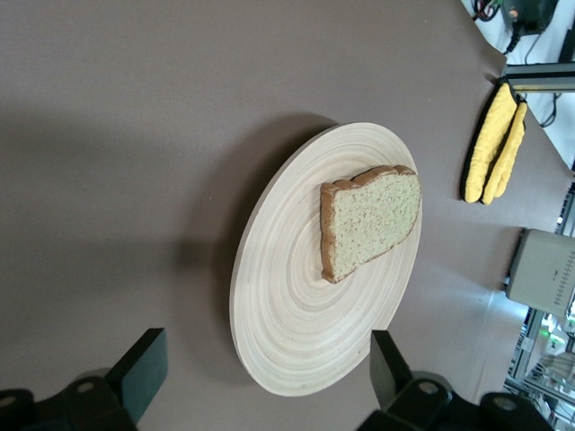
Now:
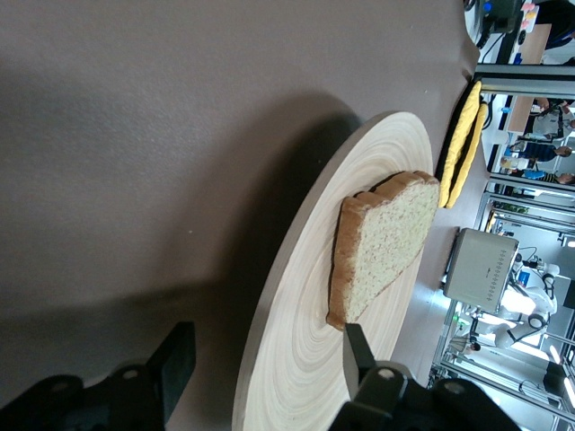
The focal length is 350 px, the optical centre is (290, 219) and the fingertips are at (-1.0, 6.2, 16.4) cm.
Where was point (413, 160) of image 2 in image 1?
[392, 157]
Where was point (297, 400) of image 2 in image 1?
[296, 328]
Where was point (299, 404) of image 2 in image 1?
[298, 331]
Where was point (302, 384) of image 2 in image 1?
[301, 318]
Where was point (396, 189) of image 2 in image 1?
[368, 178]
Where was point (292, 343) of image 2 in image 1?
[287, 284]
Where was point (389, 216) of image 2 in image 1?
[363, 198]
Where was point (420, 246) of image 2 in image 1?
[411, 226]
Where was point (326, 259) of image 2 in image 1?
[315, 228]
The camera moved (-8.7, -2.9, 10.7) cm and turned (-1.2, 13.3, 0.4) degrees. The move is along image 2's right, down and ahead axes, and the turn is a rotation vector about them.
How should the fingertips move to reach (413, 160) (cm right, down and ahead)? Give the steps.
Same point in image 1: (392, 157)
Lens distortion: small
Corrected for the turn = (392, 157) rotated by (1.2, -13.3, -0.4) degrees = (308, 152)
Parallax in x = 308 - 413 = -105 px
Pixels from centre = 308 - 290 = 18 px
Depth = (focal length * move right - pixels from centre * move ahead) / parallax = (350 * (-8.7) - 18 * 10.7) / (-105) = (-3045 - 192.6) / (-105) = -3237.6 / (-105) = 30.8 cm
Right of the camera = (x - centre x) * depth / focal length = (413 - 290) * 30.8 / 350 = 10.8 cm
Down from the camera = (y - centre y) * depth / focal length = (160 - 219) * 30.8 / 350 = -5.2 cm
Offset = (right, down, depth) - fingertips = (10.8, -5.2, 30.8) - (-1.0, 6.2, 16.4) = (11.8, -11.4, 14.4) cm
If I closed now, would that point be between the fingertips? no
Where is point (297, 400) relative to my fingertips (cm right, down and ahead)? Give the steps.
Same point in image 1: (296, 328)
Lens distortion: small
Corrected for the turn = (296, 328) rotated by (1.2, -13.3, -0.4) degrees = (215, 323)
Parallax in x = 215 - 297 = -82 px
Pixels from centre = 215 - 290 = -75 px
Depth = (focal length * move right - pixels from centre * move ahead) / parallax = (350 * (-8.7) - (-75) * 10.7) / (-82) = (-3045 - (-802.5)) / (-82) = -2242.5 / (-82) = 27.3 cm
Right of the camera: about 0.6 cm
Down from the camera: about 14.3 cm
Offset = (right, down, depth) - fingertips = (0.6, 14.3, 27.3) - (-1.0, 6.2, 16.4) = (1.6, 8.1, 10.9) cm
If I closed now, would that point be between the fingertips? no
